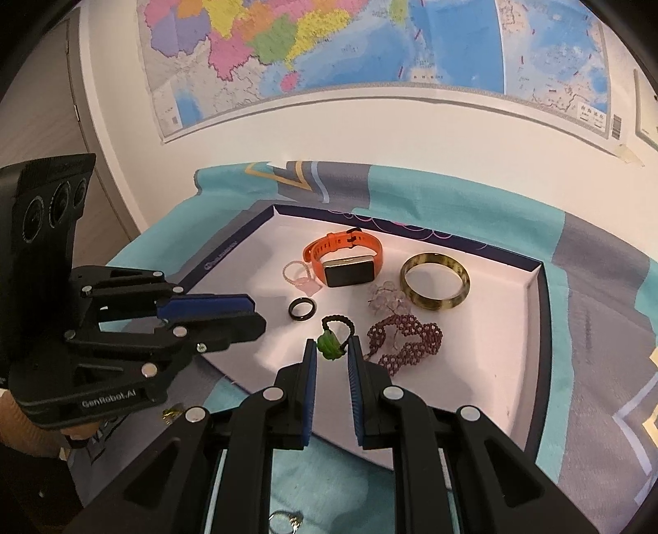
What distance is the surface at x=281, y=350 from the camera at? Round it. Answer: Approx. 18 cm
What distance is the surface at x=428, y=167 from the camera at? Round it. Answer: Approx. 27 cm
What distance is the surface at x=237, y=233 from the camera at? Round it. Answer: Approx. 26 cm
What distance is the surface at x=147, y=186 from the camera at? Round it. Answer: Approx. 78 cm
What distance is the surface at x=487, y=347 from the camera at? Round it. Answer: Approx. 15 cm
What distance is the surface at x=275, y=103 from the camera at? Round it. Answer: Approx. 31 cm
